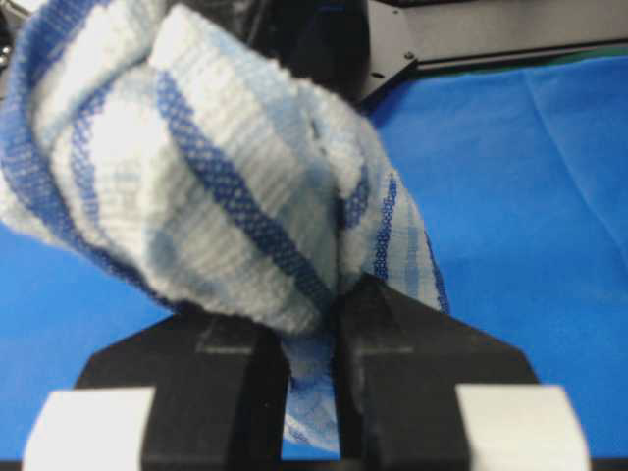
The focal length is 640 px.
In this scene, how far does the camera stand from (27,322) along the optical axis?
0.417m

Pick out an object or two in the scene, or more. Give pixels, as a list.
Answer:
- towel [227,187]

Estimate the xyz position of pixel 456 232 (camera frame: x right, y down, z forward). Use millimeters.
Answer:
(100, -9, 437)

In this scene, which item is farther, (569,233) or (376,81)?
(376,81)

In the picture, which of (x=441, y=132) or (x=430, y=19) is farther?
(x=430, y=19)

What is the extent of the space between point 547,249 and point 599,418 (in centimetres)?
12.1

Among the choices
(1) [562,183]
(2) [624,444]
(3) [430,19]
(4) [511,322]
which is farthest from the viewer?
(3) [430,19]

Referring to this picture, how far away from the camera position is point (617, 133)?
489 mm

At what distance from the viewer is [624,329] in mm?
372

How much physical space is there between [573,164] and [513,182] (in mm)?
49

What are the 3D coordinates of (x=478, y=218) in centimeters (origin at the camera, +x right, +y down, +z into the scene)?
(11.7, -1.9, 44.4)

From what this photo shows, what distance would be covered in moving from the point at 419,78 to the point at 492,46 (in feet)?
0.290

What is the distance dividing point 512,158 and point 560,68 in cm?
12.9

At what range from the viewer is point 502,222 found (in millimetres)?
439

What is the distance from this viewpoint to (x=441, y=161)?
1.601ft

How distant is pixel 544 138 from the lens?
19.47 inches

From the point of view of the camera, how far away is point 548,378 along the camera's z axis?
0.356 m

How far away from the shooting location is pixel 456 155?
49.2cm
